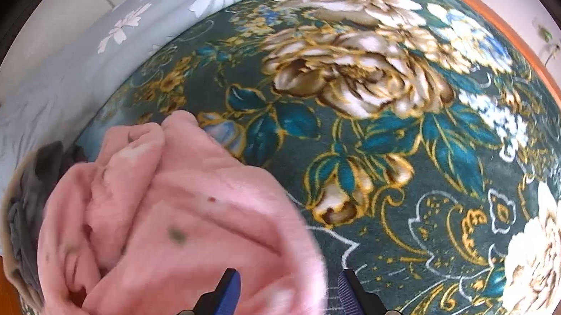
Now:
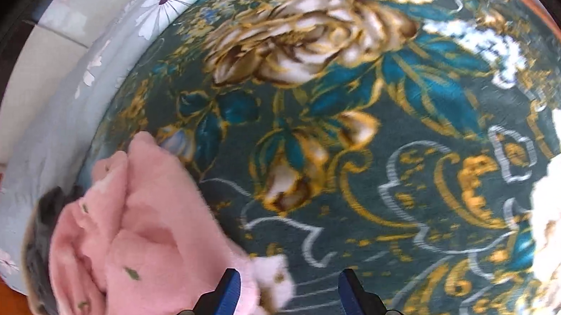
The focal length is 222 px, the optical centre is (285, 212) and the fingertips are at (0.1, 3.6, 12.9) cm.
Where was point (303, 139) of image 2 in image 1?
[355, 168]
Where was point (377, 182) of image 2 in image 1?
[406, 216]
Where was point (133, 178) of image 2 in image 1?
[167, 156]
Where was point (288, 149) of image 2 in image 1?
[341, 172]
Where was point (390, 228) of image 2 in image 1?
[410, 252]
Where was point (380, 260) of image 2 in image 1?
[398, 275]
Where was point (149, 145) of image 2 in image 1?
[195, 128]
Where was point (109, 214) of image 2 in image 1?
[133, 188]
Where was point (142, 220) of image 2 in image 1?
[179, 204]
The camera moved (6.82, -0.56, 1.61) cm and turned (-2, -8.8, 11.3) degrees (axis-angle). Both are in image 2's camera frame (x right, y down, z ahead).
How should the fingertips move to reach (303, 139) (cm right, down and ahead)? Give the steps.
Match in image 1: (355, 168)
Lens distortion: small
Corrected for the turn = (355, 168) rotated by (2, 8.8, -11.3) degrees = (384, 140)
Parallax in x = 384 − 303 = 81 px
Pixels from centre = 384 − 285 = 99 px
Depth = (focal length × move right − pixels from centre × move ahead) ÷ parallax = (222 × 6.82 − 99 × 1.61) ÷ 81 = (1514.04 − 159.39) ÷ 81 = 1354.65 ÷ 81 = 16.7 cm
Right of the camera ≈ 1.4 cm
Down from the camera ≈ -5.7 cm
From the fingertips = (right, down, depth) − fingertips = (1.4, -5.7, 16.7) − (0.1, 3.6, 12.9) = (1.3, -9.3, 3.8) cm
Between the fingers? no
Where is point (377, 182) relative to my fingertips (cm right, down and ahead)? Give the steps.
Match in image 1: (406, 216)
Lens distortion: too large to triangulate
Depth by eye ≈ 14.0 cm
Right of the camera ≈ 6.2 cm
Down from the camera ≈ -2.0 cm
From the fingertips = (right, down, depth) − fingertips = (6.2, -2.0, 14.0) − (0.1, 3.6, 12.9) = (6.1, -5.6, 1.1) cm
Between the fingers? no
